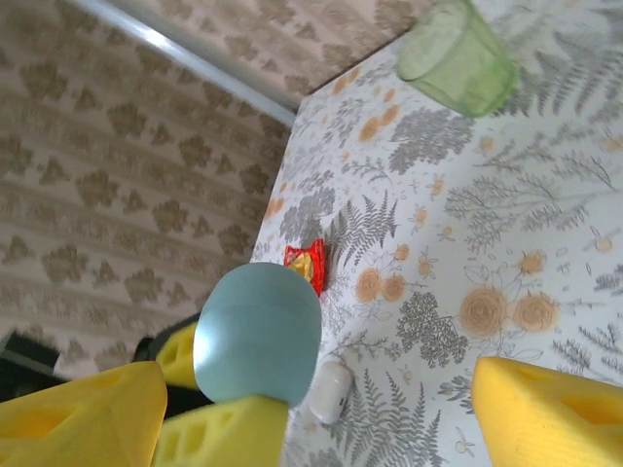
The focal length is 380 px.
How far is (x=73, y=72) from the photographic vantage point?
0.67 meters

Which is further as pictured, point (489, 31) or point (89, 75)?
point (89, 75)

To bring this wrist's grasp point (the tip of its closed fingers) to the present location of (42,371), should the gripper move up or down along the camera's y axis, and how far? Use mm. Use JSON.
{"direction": "down", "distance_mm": 20}

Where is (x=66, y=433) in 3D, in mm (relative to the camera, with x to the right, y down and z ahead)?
(-40, 33, 61)

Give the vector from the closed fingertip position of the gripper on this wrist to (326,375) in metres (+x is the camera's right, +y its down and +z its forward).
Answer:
(0.012, 0.119, 0.320)

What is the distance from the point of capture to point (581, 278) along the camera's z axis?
25.8cm

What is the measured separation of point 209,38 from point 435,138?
0.53m

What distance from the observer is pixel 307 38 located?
0.66m

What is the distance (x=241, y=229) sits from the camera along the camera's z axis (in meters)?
0.82

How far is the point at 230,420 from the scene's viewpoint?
0.407 ft

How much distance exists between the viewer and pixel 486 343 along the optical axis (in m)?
0.30

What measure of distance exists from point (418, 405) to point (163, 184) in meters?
0.61

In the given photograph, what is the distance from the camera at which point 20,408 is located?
0.07m

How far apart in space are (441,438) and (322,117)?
21.90 inches

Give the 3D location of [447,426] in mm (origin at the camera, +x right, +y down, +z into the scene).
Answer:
(106, 154, 300)

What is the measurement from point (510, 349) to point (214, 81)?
0.75m

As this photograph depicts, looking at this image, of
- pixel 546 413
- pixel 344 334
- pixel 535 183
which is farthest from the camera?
pixel 344 334

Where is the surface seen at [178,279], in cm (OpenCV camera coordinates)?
(-26.8, 9.2, 75.0)

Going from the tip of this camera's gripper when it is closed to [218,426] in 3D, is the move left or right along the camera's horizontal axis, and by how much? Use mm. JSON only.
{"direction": "left", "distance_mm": 33}

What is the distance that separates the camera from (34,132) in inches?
24.87

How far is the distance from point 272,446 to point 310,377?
0.03 metres

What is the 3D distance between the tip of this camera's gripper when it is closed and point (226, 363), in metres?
0.04

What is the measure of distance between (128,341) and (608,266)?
0.72m

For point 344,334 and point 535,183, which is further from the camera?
point 344,334

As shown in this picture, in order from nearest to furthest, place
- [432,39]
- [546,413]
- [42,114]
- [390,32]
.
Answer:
[546,413], [432,39], [390,32], [42,114]

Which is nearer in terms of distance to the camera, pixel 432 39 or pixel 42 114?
pixel 432 39

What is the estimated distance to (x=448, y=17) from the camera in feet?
1.11
